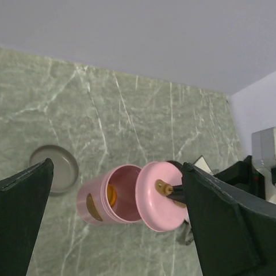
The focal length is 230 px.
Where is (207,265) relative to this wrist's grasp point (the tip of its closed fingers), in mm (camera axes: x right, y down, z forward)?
(46, 40, -45)

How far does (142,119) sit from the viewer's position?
0.693 m

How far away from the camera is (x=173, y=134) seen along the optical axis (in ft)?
2.449

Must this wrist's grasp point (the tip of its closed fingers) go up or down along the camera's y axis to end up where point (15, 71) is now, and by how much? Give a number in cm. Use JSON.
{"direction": "up", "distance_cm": 17.7}

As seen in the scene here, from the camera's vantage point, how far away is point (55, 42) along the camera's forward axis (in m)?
0.549

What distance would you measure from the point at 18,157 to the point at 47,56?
0.929 feet

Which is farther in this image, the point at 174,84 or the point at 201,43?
the point at 174,84

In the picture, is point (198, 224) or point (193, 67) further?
point (193, 67)

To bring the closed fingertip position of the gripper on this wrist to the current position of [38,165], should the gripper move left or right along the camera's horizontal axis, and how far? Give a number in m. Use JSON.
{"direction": "left", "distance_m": 0.044}

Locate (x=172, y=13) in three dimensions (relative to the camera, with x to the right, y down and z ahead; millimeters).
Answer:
(81, -298, 541)

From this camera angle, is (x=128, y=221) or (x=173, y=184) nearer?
(x=173, y=184)

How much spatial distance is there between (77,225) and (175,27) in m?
0.538

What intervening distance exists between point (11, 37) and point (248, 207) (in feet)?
1.955

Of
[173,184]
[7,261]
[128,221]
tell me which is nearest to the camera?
[7,261]

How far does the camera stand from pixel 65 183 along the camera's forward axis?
1.603 feet

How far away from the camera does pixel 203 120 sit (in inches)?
34.18

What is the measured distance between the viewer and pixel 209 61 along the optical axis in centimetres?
76.4

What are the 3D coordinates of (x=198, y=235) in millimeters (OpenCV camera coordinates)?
(31, 50, 117)

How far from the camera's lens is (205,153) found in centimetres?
80.5

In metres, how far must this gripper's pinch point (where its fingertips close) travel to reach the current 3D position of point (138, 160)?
0.485

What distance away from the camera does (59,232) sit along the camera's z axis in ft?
1.493

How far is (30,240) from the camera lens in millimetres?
113

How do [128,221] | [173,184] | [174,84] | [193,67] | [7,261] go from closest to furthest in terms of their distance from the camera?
1. [7,261]
2. [173,184]
3. [128,221]
4. [193,67]
5. [174,84]

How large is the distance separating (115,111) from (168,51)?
238 millimetres

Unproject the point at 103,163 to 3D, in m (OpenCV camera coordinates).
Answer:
(-0.087, 0.063, 0.568)

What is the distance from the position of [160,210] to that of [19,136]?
342 mm

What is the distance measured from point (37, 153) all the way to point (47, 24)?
0.292m
